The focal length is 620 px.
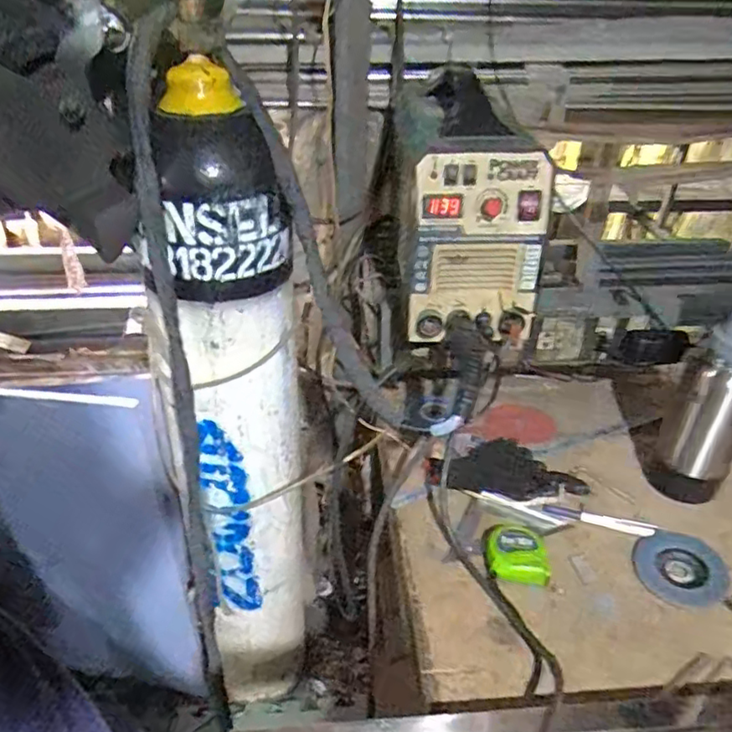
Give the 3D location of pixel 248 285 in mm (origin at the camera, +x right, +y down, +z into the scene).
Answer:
(-153, -105, 803)

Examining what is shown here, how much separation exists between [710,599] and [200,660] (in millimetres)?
925

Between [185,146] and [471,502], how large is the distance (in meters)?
0.558

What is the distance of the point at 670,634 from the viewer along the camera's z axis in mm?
662

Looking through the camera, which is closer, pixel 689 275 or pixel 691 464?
pixel 691 464

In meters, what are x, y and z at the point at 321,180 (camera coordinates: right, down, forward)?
(-0.070, -0.290, 0.968)

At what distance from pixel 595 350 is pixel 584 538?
0.897ft

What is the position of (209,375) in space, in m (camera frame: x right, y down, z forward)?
(-0.215, 0.013, 0.851)

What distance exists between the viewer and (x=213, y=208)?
73.7cm

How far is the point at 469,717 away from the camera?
53.7 centimetres

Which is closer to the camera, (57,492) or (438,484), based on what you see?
(438,484)

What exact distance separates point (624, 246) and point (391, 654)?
129.8cm

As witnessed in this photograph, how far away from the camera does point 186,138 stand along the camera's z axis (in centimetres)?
72.3

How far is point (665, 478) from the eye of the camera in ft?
2.706

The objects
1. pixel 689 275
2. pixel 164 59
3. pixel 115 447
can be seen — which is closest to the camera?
pixel 164 59

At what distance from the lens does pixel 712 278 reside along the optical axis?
1.829 meters

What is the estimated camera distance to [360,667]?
1412 millimetres

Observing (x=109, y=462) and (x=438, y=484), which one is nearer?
(x=438, y=484)

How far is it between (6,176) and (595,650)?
837 millimetres

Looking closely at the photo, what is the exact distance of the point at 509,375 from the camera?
3.403ft

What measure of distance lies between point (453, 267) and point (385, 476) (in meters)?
0.305

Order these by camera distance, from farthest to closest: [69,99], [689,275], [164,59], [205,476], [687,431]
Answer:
[689,275] > [205,476] > [687,431] > [164,59] > [69,99]

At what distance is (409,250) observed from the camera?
28.82 inches
